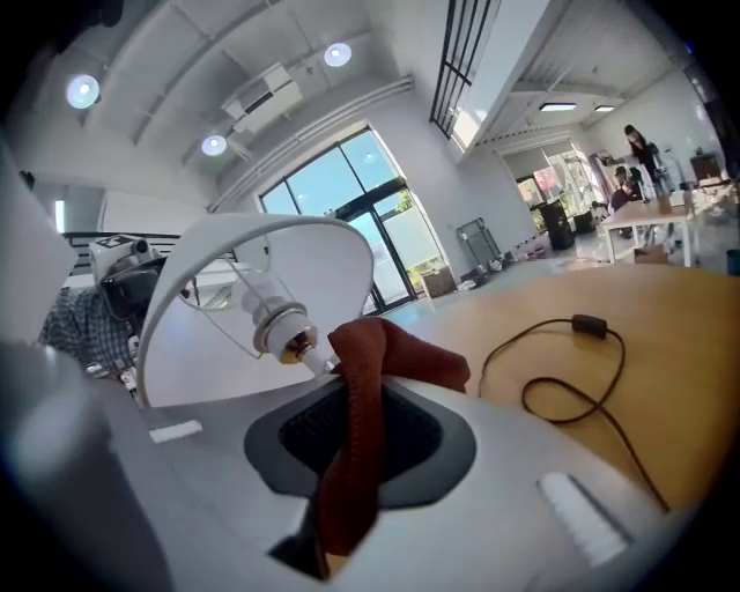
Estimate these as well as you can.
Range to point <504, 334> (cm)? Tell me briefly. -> Point <504, 334> sits 27.0 centimeters from the camera.
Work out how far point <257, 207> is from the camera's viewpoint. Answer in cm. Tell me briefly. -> The distance from the camera to point <257, 207> is 369.1 centimeters.
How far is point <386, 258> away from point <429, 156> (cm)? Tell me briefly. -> Between point <386, 258> and point <429, 156>, the distance is 234.1 centimeters.
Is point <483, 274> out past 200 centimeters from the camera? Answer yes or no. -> Yes.
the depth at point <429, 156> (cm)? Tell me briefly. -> The depth of point <429, 156> is 291.8 centimeters.
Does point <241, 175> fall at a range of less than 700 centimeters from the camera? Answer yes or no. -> Yes.
